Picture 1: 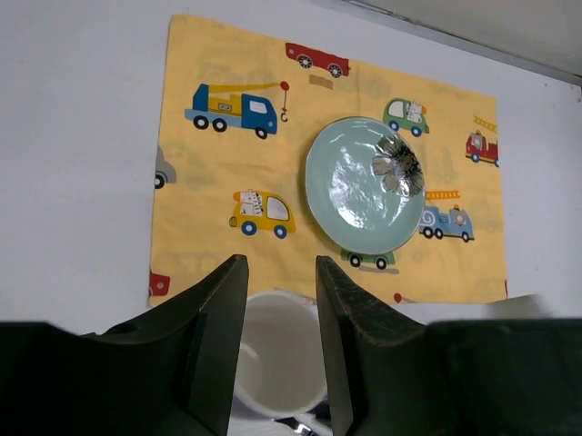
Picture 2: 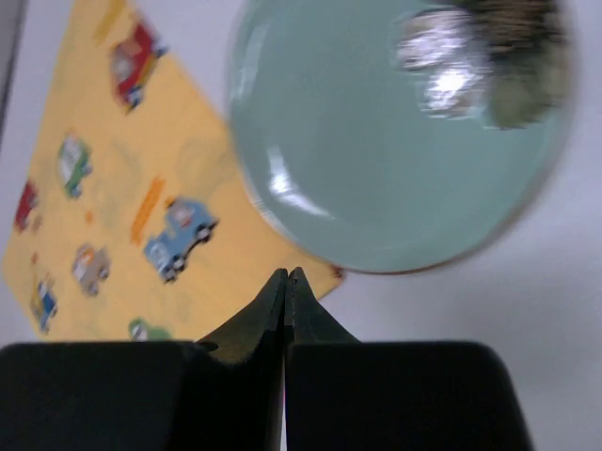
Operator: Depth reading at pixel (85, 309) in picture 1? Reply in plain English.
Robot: It's roughly 375 mm from the lens.
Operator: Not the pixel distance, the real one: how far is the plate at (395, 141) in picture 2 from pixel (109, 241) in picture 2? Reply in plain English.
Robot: They're about 347 mm apart.
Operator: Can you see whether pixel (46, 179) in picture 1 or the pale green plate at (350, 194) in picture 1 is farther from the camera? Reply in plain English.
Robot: Looks like the pale green plate at (350, 194) in picture 1.
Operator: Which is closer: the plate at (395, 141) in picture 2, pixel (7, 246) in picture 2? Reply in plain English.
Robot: Should be the plate at (395, 141) in picture 2.
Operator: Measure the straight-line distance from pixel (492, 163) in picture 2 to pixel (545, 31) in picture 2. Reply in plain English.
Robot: approx 65 mm
